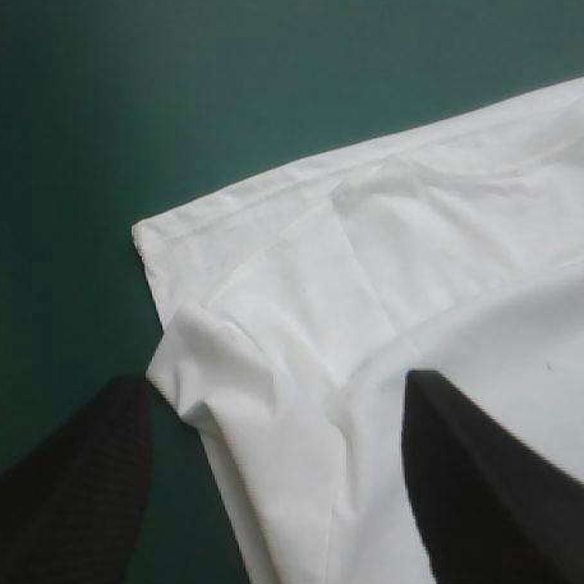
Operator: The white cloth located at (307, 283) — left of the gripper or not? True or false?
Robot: false
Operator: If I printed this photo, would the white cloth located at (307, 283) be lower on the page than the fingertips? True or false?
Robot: False.
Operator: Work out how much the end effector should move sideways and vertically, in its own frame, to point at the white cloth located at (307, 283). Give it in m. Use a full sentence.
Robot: The in-plane displacement from the gripper axis to the white cloth located at (307, 283) amounts to 0.02 m right and 0.09 m down.
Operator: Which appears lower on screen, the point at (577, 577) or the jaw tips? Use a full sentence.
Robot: In the photo, the point at (577, 577) appears lower than the jaw tips.
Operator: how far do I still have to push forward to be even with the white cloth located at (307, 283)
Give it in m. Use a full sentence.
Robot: The white cloth located at (307, 283) lies ahead of the gripper tips, along the gripper axis, by 0.27 m.
